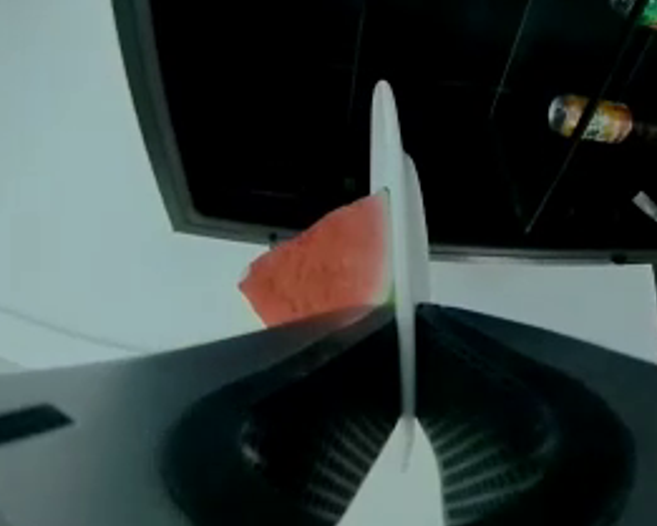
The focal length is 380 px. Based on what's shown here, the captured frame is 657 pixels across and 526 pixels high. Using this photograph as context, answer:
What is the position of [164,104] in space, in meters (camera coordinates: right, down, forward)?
(-0.142, -0.122, 0.300)

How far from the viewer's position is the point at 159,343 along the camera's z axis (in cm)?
82.4

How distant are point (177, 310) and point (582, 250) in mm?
750

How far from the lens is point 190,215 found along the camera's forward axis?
407 millimetres

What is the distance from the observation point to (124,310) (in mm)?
838

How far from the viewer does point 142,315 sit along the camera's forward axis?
0.832m

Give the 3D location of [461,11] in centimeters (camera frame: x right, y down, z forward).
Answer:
(15.4, -29.9, 36.9)

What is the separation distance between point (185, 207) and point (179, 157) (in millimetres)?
63

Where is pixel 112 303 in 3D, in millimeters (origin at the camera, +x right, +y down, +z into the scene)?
(-466, 106, 842)

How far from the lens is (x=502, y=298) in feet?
2.489

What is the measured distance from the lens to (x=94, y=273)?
0.851 metres

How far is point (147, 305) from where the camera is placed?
833 millimetres

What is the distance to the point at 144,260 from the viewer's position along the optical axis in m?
0.841

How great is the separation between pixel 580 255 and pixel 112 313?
0.883 metres

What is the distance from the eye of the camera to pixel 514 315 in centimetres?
75.4

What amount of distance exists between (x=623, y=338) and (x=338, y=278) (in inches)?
34.72
